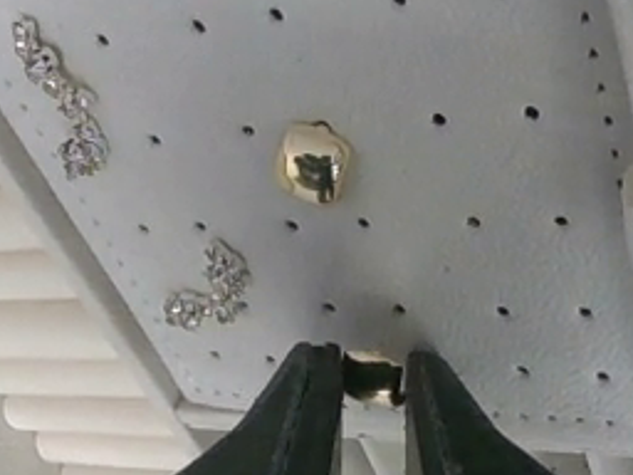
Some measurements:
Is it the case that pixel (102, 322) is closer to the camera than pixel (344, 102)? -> No
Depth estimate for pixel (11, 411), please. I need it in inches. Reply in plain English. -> Pixel (11, 411) appears at a camera distance of 9.0 inches.
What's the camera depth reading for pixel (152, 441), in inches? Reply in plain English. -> The camera is separated from pixel (152, 441) by 8.6 inches.
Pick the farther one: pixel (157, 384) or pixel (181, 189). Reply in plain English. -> Of pixel (157, 384) and pixel (181, 189), the one farther from the camera is pixel (157, 384).
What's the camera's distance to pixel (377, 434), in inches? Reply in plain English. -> From where the picture was taken, pixel (377, 434) is about 6.5 inches away.
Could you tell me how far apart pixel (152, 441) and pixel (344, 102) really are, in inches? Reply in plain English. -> The distance separating pixel (152, 441) and pixel (344, 102) is roughly 4.7 inches.
